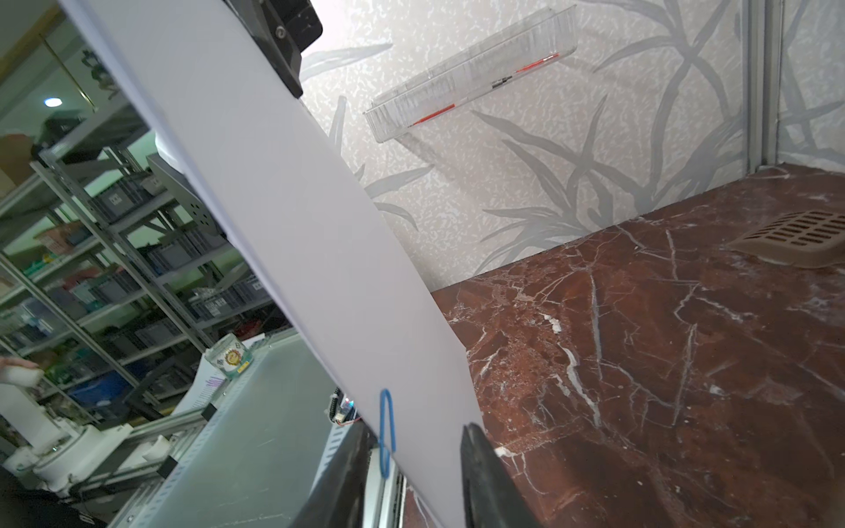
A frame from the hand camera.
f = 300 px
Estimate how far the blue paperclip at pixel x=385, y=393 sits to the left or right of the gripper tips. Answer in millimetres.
10 mm to the left
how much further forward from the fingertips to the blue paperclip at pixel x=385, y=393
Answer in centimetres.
1.1 cm
